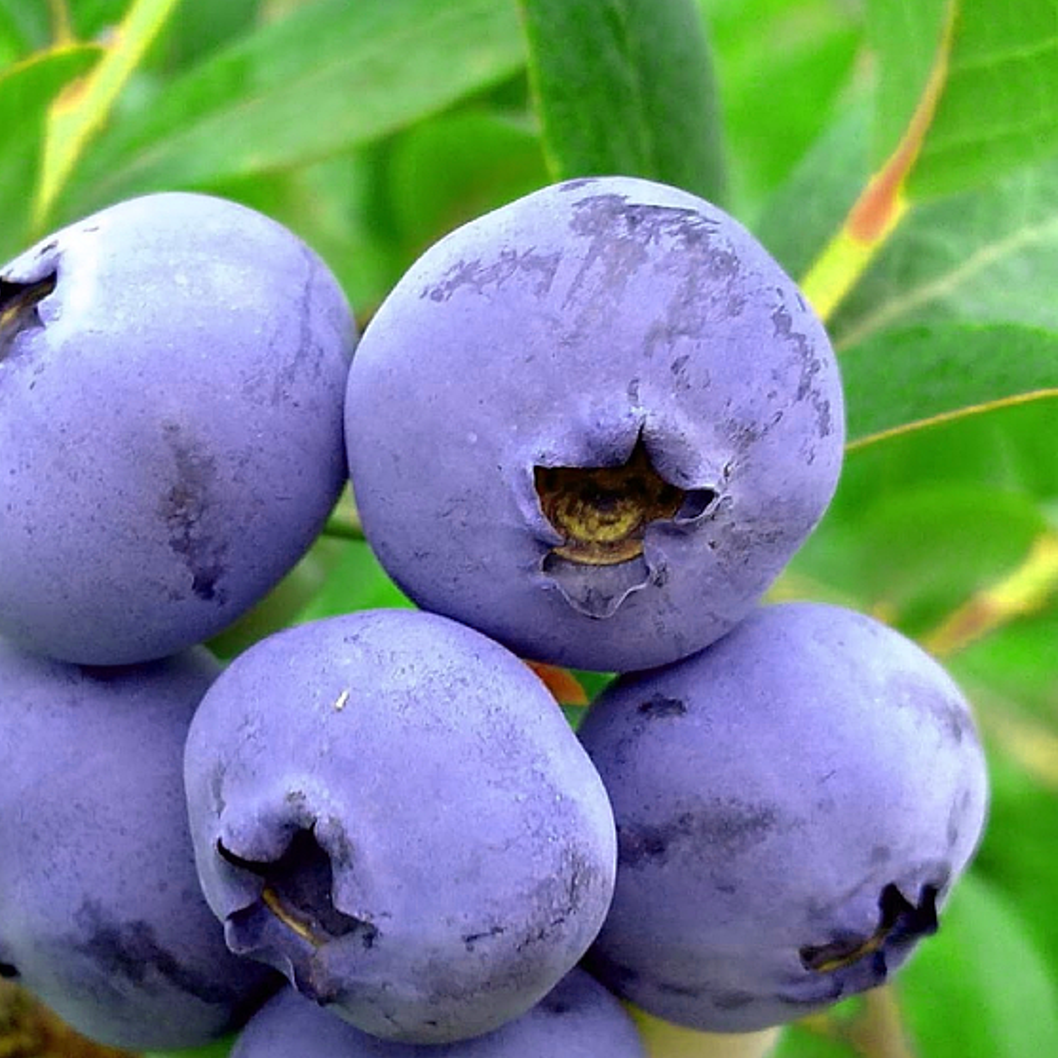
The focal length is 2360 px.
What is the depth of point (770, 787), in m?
0.083
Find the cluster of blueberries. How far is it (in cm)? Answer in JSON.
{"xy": [432, 726], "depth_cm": 7.6}
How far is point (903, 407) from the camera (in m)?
0.098
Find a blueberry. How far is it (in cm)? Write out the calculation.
Location: (593, 424)
Opposite edges: (365, 527), (817, 321)
Apparent size = sqrt((817 - 365)^2 + (527 - 321)^2) = 497 px
True size: about 1.7 cm
Distance from the camera = focal length * true size / apparent size = 2360 * 1.7 / 497 = 8.1 cm
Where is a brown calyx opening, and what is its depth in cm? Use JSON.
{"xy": [612, 508], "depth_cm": 8.1}
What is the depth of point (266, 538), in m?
0.085
